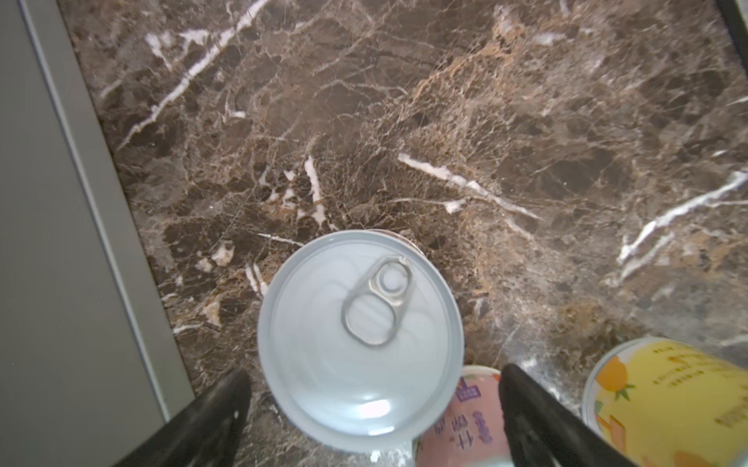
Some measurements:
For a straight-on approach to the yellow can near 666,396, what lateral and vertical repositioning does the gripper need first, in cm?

right by 12.6 centimeters; down by 2.1 centimeters

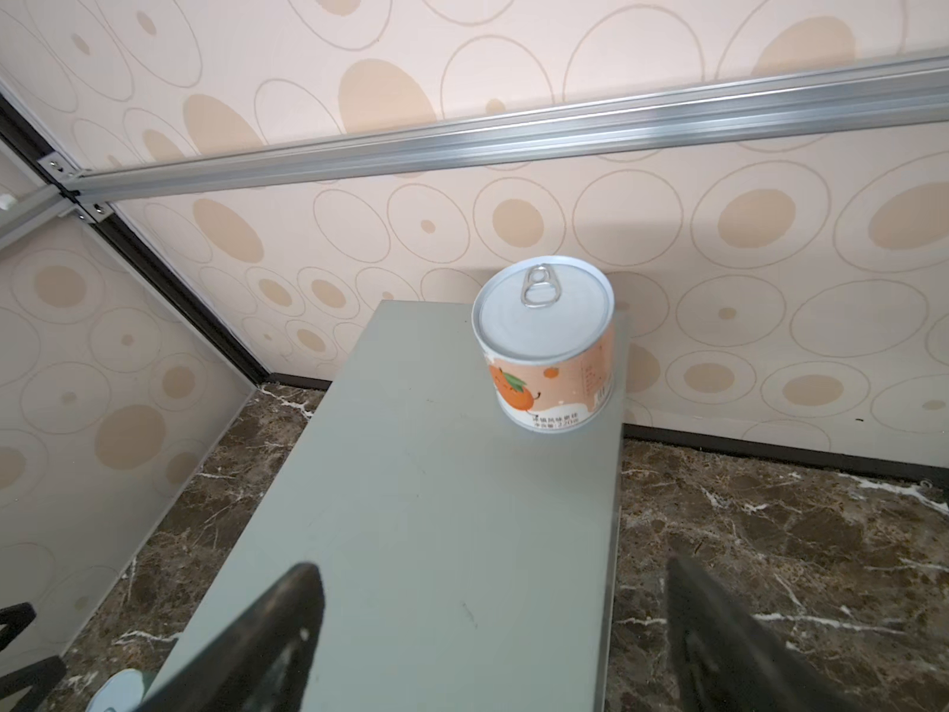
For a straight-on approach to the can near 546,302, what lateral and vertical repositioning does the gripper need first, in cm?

right by 3.2 centimeters; up by 1.4 centimeters

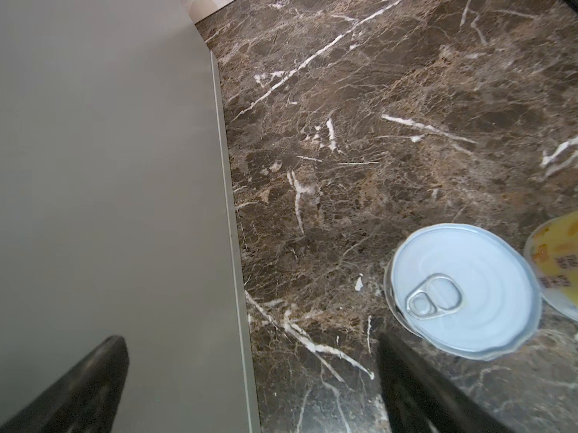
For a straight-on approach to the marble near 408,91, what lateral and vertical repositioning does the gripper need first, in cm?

right by 17.1 centimeters; up by 6.3 centimeters

